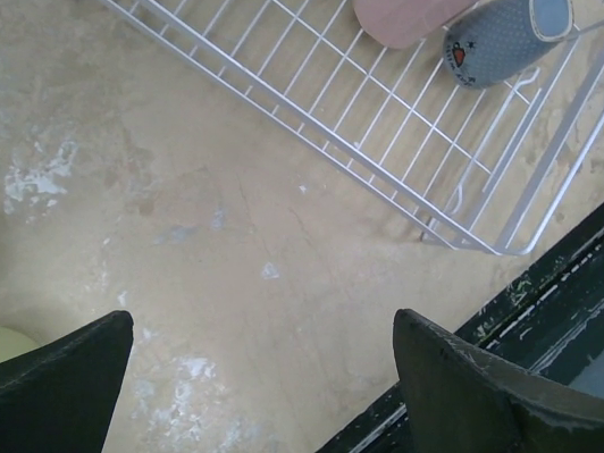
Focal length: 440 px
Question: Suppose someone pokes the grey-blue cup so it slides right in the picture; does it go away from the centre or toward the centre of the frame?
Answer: away from the centre

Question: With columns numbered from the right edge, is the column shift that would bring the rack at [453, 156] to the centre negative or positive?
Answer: positive

